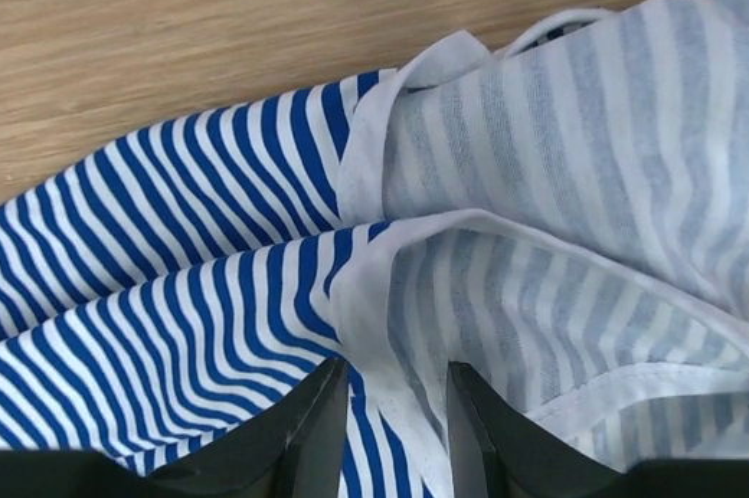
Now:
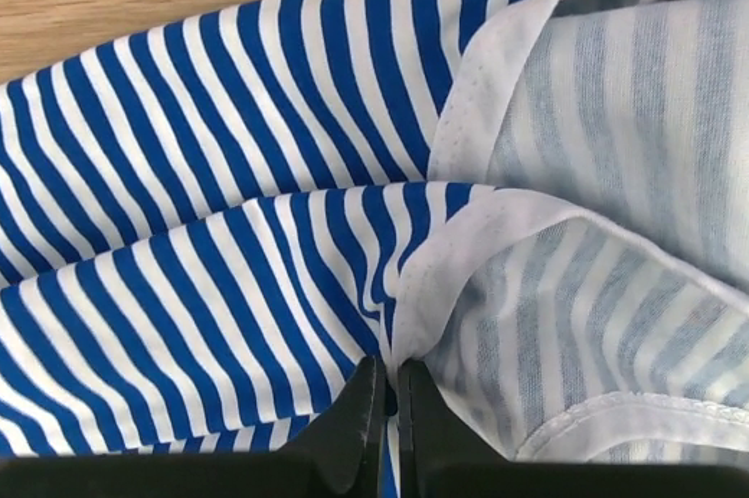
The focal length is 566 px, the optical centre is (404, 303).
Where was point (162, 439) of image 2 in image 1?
hidden
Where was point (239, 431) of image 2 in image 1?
hidden
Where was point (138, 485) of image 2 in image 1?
on the gripper
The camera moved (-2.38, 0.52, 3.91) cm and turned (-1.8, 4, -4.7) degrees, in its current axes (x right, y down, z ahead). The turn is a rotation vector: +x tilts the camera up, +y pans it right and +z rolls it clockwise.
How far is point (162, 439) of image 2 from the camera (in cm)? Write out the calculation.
Match in image 1: hidden, so can't triangulate
Depth by eye ≈ 16.8 cm
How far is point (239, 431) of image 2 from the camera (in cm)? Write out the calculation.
Match in image 1: hidden, so can't triangulate
Depth by eye ≈ 16.2 cm
